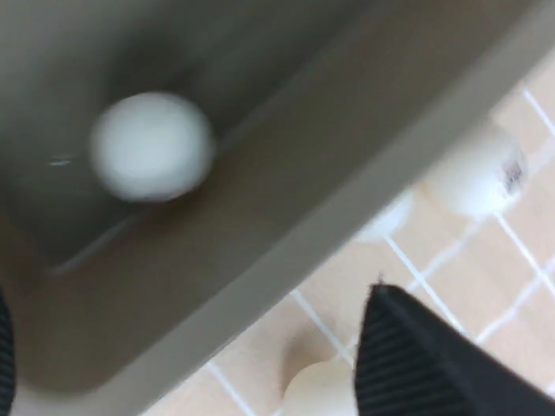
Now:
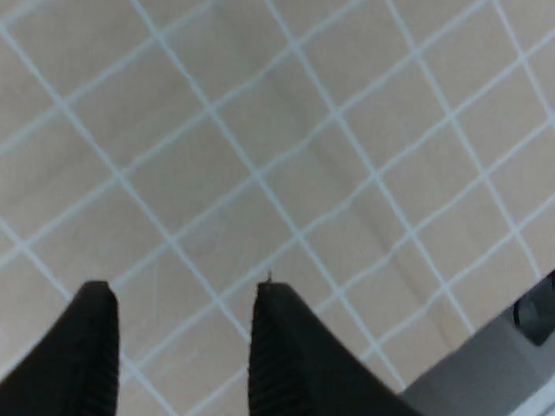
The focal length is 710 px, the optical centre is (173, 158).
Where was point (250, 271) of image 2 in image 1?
out of view
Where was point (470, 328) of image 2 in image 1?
out of view
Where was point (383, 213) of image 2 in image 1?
out of view
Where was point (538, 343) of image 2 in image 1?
out of view
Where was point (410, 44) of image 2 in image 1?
out of view
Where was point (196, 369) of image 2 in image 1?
out of view
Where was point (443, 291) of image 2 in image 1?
out of view
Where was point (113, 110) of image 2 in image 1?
out of view
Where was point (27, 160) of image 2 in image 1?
out of view
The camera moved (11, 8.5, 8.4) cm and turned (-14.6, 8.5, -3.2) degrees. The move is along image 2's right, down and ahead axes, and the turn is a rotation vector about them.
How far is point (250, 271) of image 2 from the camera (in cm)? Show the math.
Match in image 1: out of view, so can't triangulate
Estimated depth ~ 32.0 cm
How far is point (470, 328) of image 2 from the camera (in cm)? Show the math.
Match in image 1: out of view, so can't triangulate
Estimated depth ~ 37.4 cm
